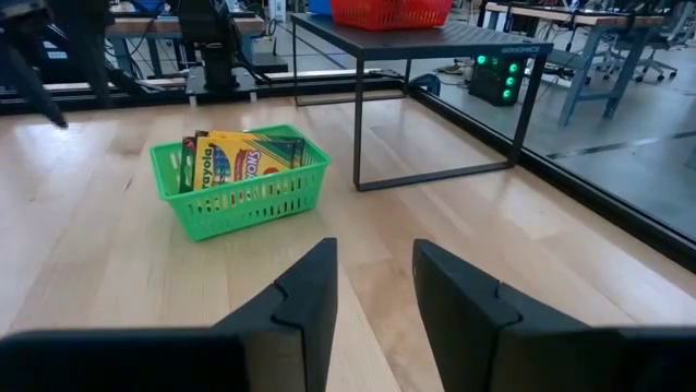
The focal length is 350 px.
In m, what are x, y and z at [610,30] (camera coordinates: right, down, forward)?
(2.266, -1.431, 3.034)

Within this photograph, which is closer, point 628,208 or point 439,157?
point 628,208

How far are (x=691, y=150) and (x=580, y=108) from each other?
3.171 ft

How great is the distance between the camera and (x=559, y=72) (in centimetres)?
350.6

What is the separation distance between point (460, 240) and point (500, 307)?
0.283 meters

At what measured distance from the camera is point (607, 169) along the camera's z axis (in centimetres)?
237.6

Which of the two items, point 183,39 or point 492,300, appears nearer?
point 492,300

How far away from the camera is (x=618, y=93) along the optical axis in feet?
10.477

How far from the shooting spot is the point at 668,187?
2.192m

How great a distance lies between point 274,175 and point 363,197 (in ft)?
0.377

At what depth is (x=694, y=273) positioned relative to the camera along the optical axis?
30.8 cm

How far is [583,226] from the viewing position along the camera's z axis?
362 mm

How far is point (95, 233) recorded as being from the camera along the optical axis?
1.070 ft

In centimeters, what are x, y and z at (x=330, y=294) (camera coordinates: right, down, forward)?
(-0.4, 2.2, 8.0)

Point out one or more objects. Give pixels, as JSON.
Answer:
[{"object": "green basket", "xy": [241, 179]}]

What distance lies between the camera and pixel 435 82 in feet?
2.412

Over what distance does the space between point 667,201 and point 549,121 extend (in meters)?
1.237

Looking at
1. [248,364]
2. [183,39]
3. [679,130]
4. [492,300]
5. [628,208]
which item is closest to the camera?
[248,364]
